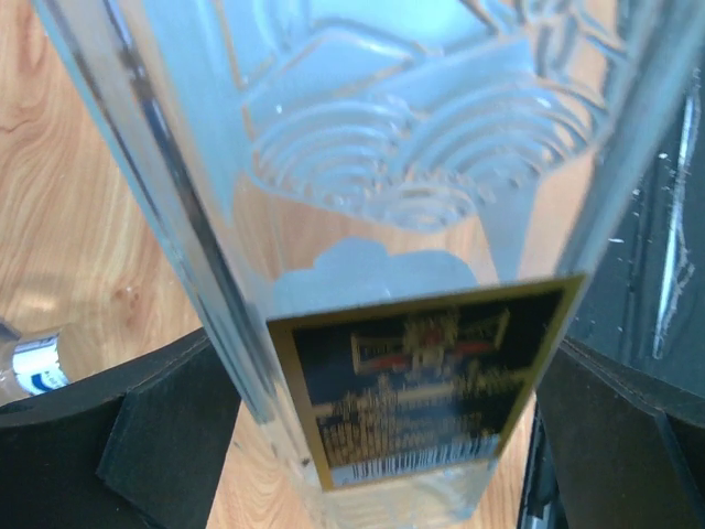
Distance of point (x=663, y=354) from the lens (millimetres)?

roughly 293mm

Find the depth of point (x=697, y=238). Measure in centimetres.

roughly 29cm

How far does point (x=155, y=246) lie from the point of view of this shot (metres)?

roughly 0.32m

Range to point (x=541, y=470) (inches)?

roughly 12in

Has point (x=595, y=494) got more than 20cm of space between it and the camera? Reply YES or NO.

NO

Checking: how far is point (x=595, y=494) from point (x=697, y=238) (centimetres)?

roughly 27cm

